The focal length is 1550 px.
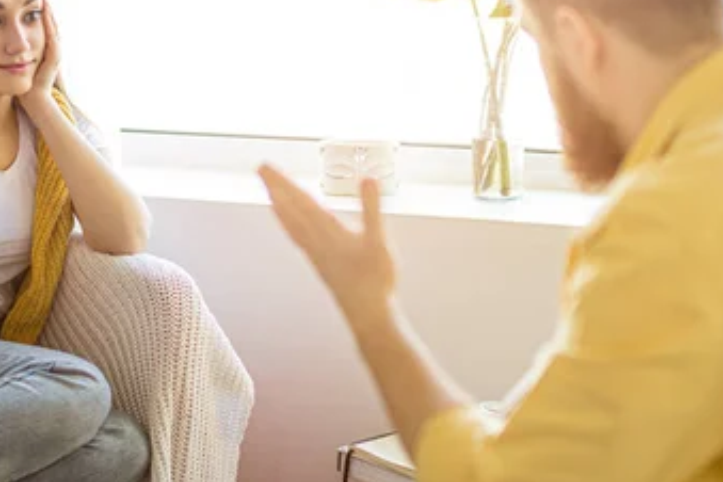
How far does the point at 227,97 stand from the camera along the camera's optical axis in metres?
2.63

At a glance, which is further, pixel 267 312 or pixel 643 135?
pixel 267 312

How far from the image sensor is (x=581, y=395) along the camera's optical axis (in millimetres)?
874

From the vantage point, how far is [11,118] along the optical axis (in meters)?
2.06

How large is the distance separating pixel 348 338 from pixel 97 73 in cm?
57

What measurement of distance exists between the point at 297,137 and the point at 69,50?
42 centimetres

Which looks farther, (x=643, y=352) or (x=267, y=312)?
(x=267, y=312)

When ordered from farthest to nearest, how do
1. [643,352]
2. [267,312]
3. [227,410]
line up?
[267,312]
[227,410]
[643,352]

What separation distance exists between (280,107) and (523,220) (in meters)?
0.67

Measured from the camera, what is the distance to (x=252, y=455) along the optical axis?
229cm

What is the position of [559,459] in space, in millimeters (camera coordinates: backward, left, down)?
(-874, -112, 123)

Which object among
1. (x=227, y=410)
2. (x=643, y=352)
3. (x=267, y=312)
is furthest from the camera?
(x=267, y=312)

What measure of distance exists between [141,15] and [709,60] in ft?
5.86

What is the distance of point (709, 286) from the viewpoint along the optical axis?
34.0 inches

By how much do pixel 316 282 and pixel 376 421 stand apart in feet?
0.70

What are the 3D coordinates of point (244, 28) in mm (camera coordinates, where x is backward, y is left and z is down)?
(-2594, 196, -353)

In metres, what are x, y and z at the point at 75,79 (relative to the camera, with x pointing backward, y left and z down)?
(-2.32, 0.43, -0.24)

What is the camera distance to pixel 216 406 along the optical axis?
1.87 metres

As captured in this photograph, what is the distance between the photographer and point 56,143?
199cm

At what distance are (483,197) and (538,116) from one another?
0.80 ft

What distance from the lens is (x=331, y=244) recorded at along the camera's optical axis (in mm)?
1019

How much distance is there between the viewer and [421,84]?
8.18 ft

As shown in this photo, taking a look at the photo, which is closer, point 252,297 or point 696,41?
point 696,41
